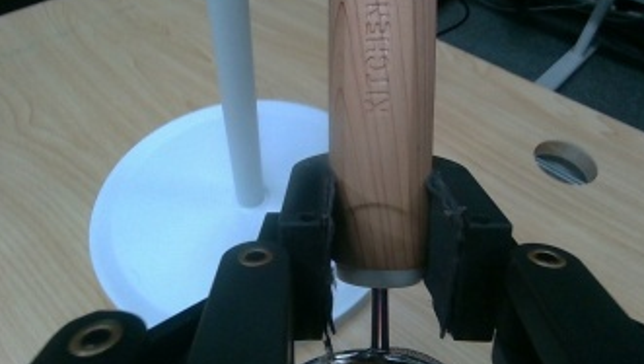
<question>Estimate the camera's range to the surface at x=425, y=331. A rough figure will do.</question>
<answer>25 cm</answer>
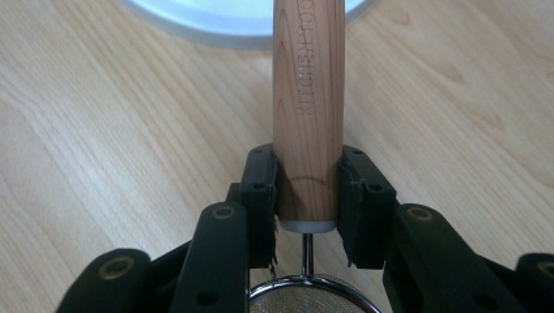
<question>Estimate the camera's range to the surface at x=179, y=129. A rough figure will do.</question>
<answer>15 cm</answer>
